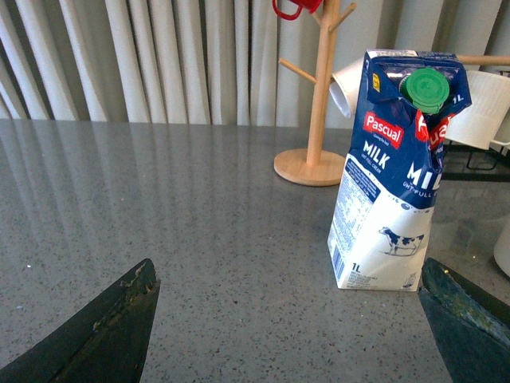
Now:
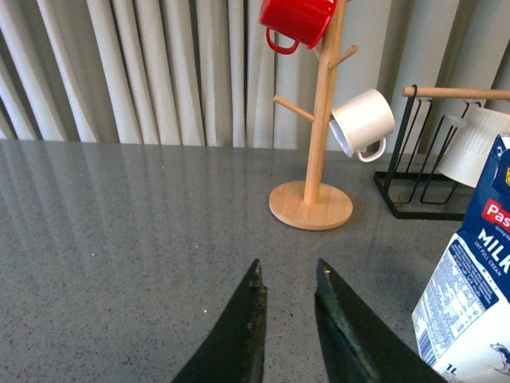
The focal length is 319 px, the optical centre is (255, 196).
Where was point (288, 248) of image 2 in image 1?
[293, 199]
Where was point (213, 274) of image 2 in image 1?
[225, 217]
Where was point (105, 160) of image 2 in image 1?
[116, 135]
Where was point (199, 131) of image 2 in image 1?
[205, 110]
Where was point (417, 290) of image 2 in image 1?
hidden
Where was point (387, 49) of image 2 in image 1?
[382, 29]
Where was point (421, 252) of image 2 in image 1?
hidden
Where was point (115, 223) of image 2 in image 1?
[130, 182]
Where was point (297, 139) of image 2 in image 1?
[298, 117]
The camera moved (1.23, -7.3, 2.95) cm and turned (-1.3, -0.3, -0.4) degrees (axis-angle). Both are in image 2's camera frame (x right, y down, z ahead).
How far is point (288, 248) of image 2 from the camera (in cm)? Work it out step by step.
Same point in image 1: (293, 199)
Lens distortion: small
With the camera's turn undone = (293, 199) rotated by (1.3, 0.3, 0.4) degrees = (295, 192)
Parallax in y = 192 - 248 = -56 px
Pixels from centre = 192 - 196 = -4 px
Depth = (focal length × move down - pixels from centre × move ahead) / parallax = (319 × (-7.3) - (-4) × 2.95) / (-56) = (-2328.7 - (-11.8)) / (-56) = -2316.9 / (-56) = 41.4 cm
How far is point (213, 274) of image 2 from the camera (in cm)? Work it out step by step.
Same point in image 1: (225, 217)
Lens distortion: small
With the camera's turn undone = (225, 217) rotated by (1.3, 0.3, 0.4) degrees = (227, 210)
Parallax in y = 210 - 274 = -64 px
Pixels from centre = 210 - 196 = 14 px
Depth = (focal length × move down - pixels from centre × move ahead) / parallax = (319 × (-7.3) - 14 × 2.95) / (-64) = (-2328.7 - 41.3) / (-64) = -2370 / (-64) = 37.0 cm
